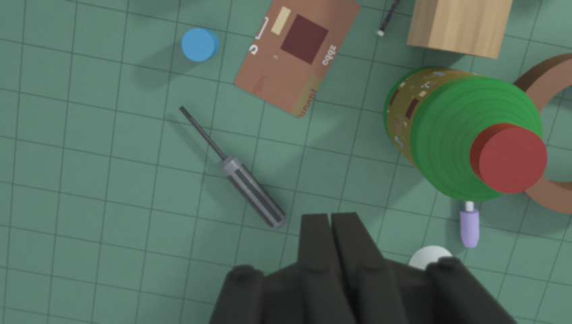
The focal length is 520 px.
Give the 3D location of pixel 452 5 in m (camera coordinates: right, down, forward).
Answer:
(0.094, -0.088, 0.295)

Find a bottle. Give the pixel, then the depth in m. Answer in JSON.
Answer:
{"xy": [466, 132], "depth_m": 0.248}

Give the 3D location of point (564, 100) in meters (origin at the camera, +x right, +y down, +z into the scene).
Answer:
(0.193, -0.042, 0.362)

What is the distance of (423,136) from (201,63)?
166 mm

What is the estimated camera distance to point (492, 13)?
0.295m

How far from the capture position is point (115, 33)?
0.352m

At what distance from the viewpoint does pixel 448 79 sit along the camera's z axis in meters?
0.281

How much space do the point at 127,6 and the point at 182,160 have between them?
0.110m

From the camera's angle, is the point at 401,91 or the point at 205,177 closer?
the point at 401,91

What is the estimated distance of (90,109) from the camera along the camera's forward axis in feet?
1.196

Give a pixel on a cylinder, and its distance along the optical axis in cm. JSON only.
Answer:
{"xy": [199, 44], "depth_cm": 32.8}

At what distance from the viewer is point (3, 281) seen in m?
0.396

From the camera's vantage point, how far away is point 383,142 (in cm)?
37.0

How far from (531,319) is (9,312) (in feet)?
1.321

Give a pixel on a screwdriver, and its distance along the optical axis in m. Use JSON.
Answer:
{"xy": [245, 183], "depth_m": 0.362}

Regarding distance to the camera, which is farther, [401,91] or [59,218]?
[59,218]

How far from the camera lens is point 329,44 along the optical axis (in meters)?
0.353

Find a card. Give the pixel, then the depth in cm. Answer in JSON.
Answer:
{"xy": [295, 50], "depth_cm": 35.4}

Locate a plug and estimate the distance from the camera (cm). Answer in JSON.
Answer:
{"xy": [469, 225], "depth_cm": 37.1}

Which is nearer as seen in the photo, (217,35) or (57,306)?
(217,35)

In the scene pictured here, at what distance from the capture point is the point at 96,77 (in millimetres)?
359

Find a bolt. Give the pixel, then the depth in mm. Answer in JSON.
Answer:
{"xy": [387, 19], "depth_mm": 345}

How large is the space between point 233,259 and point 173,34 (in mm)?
168
